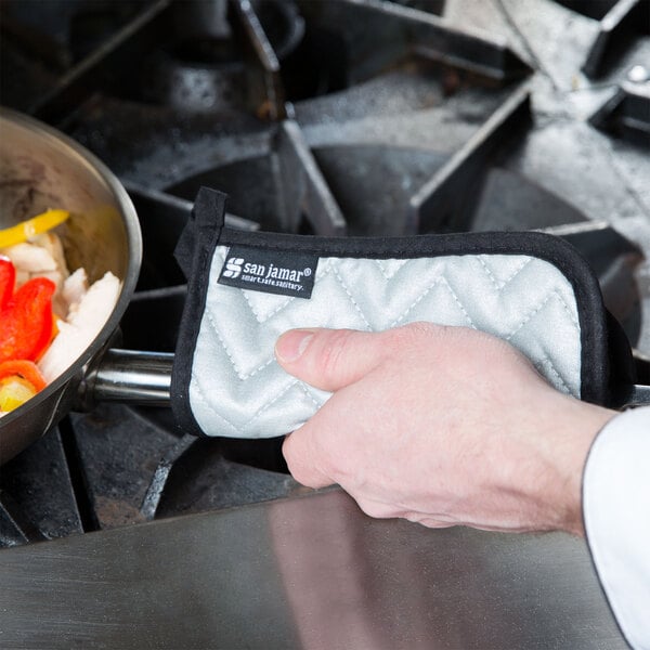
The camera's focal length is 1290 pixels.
Question: What would a ruler say the chicken piece near (80, 326) is, lengthwise?
Answer: approx. 5.8 cm

Question: What would a ruler say the black logo tag is, lengthwise?
Answer: approx. 3.9 cm

Question: What would a ruler say the pot holder near (369, 298) is, lengthwise?
Answer: approx. 17.8 cm

